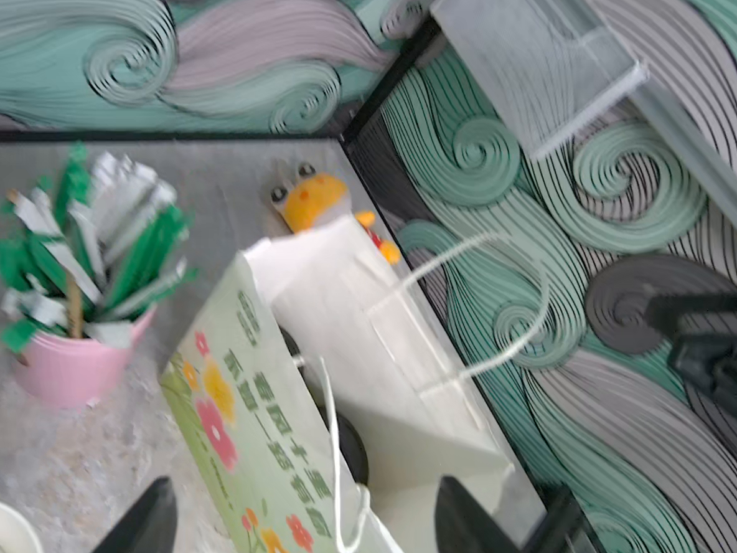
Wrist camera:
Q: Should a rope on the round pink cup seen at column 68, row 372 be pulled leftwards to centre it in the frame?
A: No
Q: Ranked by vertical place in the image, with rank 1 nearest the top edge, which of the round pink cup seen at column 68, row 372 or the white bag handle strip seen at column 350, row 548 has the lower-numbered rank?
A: The round pink cup
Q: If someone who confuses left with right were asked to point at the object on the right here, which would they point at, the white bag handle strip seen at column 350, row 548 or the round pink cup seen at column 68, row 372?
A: The round pink cup
